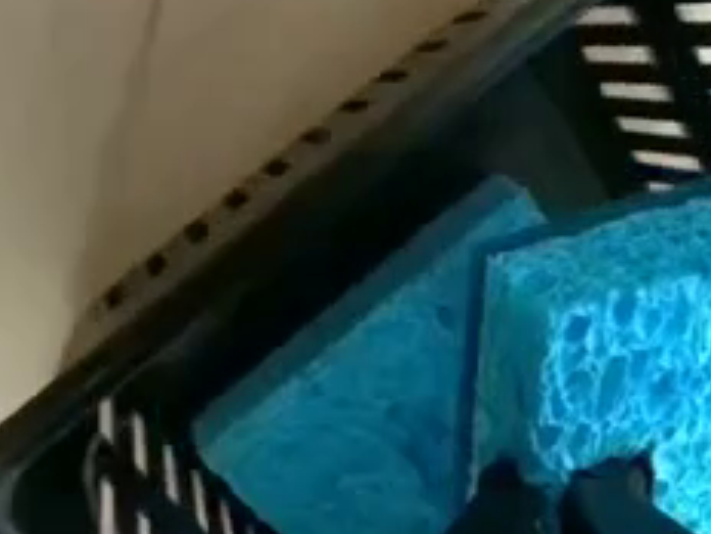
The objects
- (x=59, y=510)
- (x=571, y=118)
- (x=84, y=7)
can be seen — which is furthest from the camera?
(x=571, y=118)

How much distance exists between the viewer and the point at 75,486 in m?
0.128

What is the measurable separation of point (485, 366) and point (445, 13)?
84 mm

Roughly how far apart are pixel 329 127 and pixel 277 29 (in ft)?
0.065

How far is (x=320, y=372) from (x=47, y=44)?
0.064 meters

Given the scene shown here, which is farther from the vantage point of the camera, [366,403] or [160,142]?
[160,142]

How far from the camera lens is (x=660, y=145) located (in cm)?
16.8

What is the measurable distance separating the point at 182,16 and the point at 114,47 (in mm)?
11

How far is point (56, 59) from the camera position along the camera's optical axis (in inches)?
6.05

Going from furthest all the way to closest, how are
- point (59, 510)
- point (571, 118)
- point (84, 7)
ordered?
point (571, 118) → point (84, 7) → point (59, 510)

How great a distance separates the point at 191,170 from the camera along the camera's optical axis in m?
0.165

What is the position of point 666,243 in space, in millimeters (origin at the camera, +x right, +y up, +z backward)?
(33, 2, -104)

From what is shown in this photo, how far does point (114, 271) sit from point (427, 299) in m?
0.063

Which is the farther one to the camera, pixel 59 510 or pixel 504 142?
pixel 504 142

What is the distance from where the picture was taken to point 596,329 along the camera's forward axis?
9.5 centimetres

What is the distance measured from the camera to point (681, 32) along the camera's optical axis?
14.8 centimetres

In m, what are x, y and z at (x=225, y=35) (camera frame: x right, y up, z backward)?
(-0.019, 0.035, -0.160)

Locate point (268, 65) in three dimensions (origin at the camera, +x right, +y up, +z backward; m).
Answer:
(-0.013, 0.031, -0.164)

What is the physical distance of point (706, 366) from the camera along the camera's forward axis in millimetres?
102

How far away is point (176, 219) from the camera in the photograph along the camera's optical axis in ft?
0.546

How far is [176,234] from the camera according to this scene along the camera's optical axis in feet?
0.548
